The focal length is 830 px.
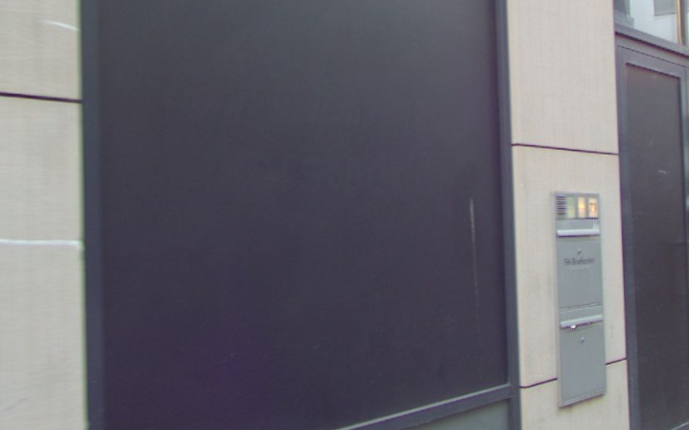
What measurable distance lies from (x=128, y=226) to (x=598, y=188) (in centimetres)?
253

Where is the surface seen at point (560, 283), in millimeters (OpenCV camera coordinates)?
(963, 296, 3750)

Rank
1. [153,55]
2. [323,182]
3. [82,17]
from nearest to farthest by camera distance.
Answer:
[82,17], [153,55], [323,182]

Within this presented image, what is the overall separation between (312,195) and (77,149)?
0.87 meters

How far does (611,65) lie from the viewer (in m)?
4.21

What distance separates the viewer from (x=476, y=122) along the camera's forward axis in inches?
135

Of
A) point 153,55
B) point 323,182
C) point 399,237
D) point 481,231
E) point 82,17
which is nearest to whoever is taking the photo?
point 82,17

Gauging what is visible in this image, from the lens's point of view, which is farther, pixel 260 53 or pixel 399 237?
pixel 399 237

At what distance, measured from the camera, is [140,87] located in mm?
2248

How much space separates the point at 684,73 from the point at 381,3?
274 centimetres

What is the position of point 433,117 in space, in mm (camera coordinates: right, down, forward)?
(336, -363, 3172)

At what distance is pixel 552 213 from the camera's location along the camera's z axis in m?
3.73

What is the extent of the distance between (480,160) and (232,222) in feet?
4.41

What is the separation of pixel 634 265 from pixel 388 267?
194 cm

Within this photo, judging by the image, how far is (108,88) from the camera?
85.7 inches

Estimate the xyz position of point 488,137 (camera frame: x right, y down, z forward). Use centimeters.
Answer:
(59, -31, 346)

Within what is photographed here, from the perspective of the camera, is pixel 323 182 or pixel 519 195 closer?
pixel 323 182

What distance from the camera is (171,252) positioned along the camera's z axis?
2317mm

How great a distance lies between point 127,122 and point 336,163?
2.63ft

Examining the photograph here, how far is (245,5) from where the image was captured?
252cm

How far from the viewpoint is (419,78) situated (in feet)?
10.2

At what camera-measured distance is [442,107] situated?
10.6 feet
